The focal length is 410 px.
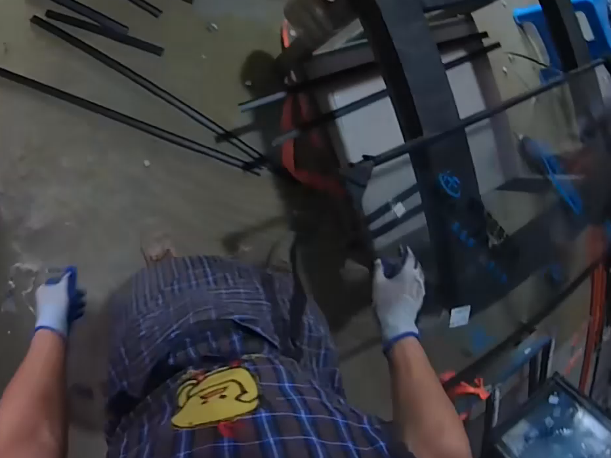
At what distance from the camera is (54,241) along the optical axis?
3.738 feet

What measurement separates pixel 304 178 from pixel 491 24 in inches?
49.41

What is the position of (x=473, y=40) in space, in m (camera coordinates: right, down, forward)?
(0.667, -0.661, 1.300)

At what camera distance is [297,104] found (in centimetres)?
126.0

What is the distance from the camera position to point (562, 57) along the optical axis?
3.058 feet

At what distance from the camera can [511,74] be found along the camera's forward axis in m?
1.64

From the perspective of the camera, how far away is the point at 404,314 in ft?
1.85

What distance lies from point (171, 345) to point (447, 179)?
552 mm

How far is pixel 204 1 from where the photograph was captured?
3.882 feet

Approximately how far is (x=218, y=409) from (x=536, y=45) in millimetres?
2229

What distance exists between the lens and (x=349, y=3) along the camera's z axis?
2.422ft

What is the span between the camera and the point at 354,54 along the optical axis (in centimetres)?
105.1

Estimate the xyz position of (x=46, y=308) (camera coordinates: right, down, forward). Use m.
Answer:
(-0.381, 0.130, 0.511)

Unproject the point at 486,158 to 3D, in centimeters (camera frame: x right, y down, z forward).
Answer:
(65.3, -22.9, 132.1)

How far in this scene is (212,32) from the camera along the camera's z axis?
120.9cm

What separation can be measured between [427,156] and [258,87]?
2.395 ft
